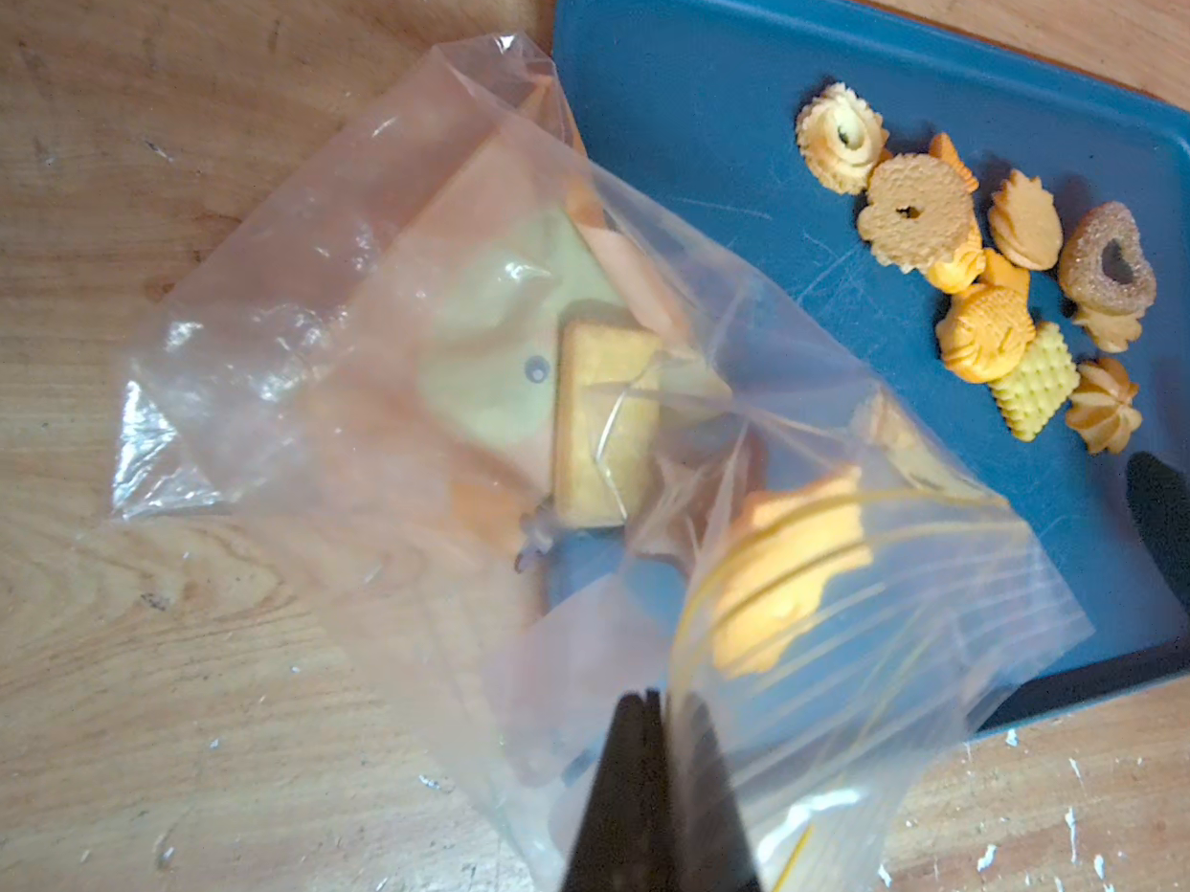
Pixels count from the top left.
In the frame, is the orange cookie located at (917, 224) to the right or to the left of the blue tray located at (700, 49)? right
To get to the blue tray located at (700, 49), what vertical direction in the photo does the orange cookie need to move in? up
Robot gripper fingers open to 4 in: is the orange cookie too wide to fit between them? no
